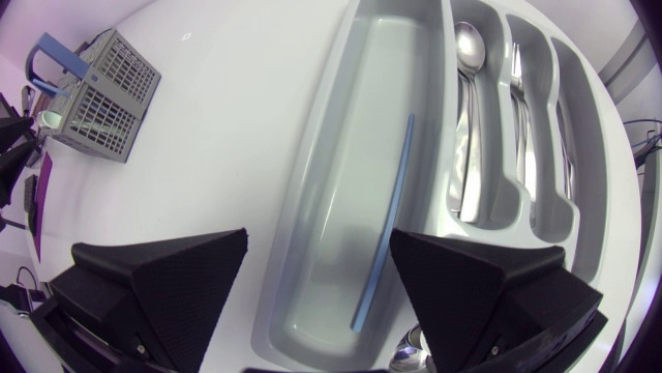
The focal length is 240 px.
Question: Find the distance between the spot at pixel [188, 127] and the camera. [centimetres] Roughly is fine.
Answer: around 23cm

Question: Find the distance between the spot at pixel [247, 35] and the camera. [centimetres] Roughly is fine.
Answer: around 26cm

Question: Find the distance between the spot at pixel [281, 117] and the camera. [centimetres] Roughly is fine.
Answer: around 21cm

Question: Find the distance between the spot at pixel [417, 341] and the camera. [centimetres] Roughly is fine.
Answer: around 12cm

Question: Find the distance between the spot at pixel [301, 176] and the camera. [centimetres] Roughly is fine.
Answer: around 14cm

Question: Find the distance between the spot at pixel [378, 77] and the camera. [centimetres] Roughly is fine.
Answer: around 20cm

